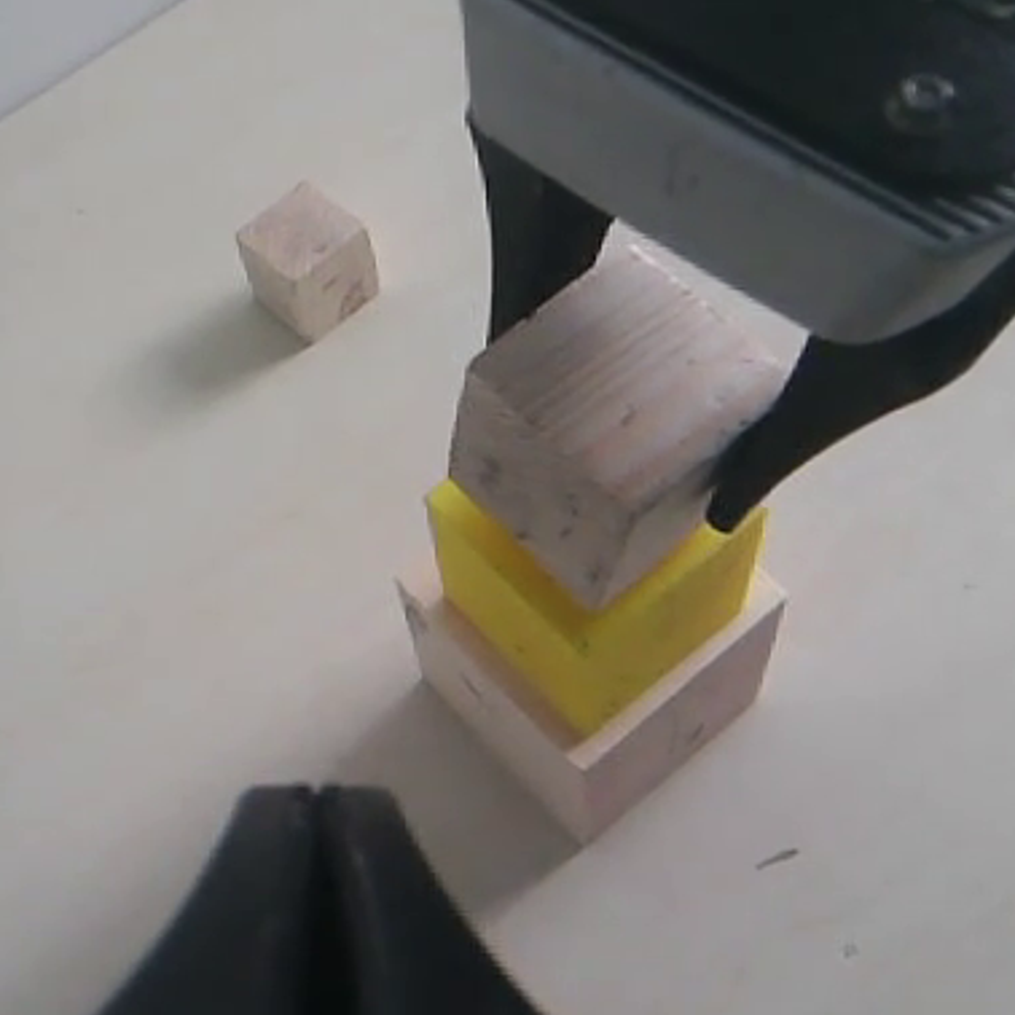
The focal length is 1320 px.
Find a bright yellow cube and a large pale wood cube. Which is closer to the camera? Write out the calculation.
Bright yellow cube: at (592, 661), depth ≈ 31.9 cm
Large pale wood cube: at (602, 412), depth ≈ 27.0 cm
Compare the depths: 27.0 < 31.9
Closer: large pale wood cube
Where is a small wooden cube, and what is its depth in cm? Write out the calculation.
Pixel: (310, 264)
Edges: (270, 210), (351, 314)
Apparent size = √((351 − 270)² + (314 − 210)²) = 132 px
Actual size ≈ 5.3 cm
Depth = focal length × actual size ÷ apparent size = 1320 × 5.3 ÷ 132 = 53.0 cm
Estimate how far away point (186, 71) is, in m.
0.647
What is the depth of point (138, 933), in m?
0.441
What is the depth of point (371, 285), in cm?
54.8
